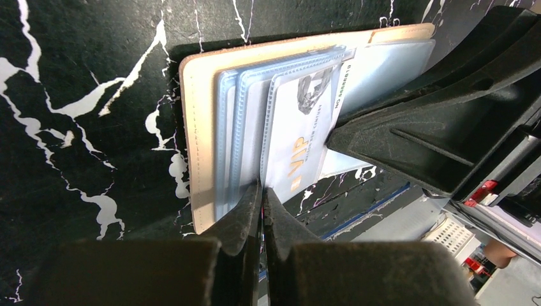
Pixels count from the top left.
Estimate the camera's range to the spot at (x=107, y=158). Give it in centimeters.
10.1 centimeters
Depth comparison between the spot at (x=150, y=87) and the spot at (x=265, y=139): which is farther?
the spot at (x=265, y=139)
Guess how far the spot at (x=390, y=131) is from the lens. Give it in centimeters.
15.6 centimeters
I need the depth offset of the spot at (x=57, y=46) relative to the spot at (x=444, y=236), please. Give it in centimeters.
-73.5 centimeters
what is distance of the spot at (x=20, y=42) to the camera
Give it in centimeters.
6.9 centimeters
